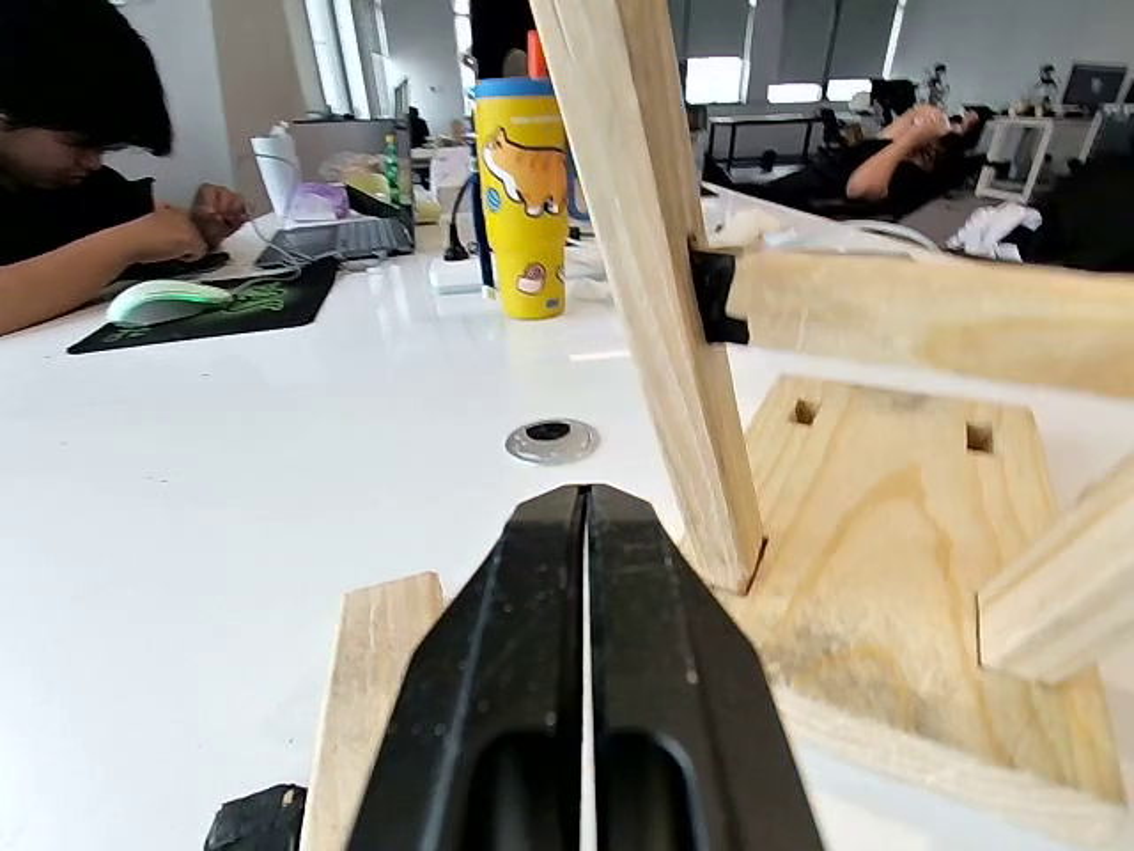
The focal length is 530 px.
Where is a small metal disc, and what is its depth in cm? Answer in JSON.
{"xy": [550, 442], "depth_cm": 33.2}
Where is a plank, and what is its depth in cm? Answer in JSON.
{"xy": [383, 624], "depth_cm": 19.3}
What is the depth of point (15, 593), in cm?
24.6
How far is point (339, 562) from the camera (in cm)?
25.3
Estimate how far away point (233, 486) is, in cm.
31.3
